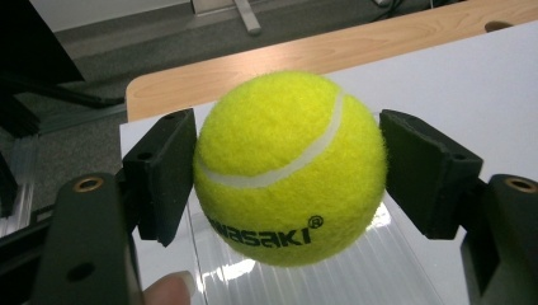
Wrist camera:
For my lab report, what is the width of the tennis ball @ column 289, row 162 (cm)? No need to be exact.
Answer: 5 centimeters
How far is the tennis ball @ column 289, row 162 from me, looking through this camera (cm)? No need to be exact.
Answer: 6 centimeters
